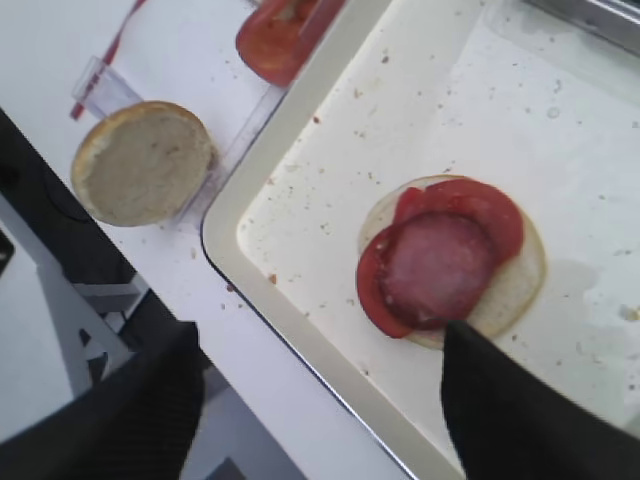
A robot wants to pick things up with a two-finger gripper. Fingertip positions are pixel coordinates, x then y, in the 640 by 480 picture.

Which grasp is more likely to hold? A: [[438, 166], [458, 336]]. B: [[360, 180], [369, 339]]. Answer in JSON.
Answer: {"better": "A", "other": "slips"}

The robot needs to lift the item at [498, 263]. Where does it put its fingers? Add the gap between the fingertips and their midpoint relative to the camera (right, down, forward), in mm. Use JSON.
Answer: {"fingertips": [[435, 343], [453, 171]], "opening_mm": 90, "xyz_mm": [63, 17, 254]}

